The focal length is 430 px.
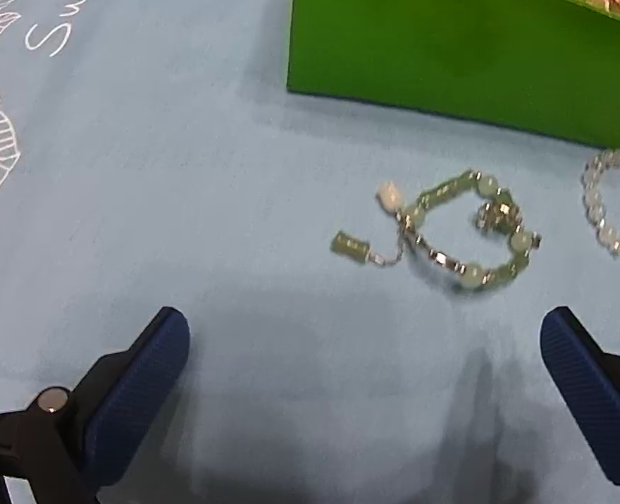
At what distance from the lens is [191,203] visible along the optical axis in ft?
0.485

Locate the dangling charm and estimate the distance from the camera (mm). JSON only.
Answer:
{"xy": [353, 247], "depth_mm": 143}

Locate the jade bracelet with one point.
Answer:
[455,233]

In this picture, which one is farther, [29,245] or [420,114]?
[420,114]

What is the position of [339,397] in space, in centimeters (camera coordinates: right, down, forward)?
(0.8, 4.5, 12.9)

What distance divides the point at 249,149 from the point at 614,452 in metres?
0.147

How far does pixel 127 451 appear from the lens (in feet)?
0.268

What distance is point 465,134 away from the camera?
167mm

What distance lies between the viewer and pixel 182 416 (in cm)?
12.3

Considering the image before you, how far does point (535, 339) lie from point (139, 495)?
0.468 ft

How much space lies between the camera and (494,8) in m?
0.112

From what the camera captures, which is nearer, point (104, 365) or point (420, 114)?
point (104, 365)

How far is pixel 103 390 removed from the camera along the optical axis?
0.265 feet

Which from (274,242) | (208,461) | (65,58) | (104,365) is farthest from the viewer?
(65,58)

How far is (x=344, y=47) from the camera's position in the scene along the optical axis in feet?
0.460

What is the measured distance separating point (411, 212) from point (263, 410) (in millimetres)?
84

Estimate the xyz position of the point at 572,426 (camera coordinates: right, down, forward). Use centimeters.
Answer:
(9.1, 6.8, 12.7)

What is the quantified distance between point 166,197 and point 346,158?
68 mm

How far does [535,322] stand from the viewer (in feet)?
0.462
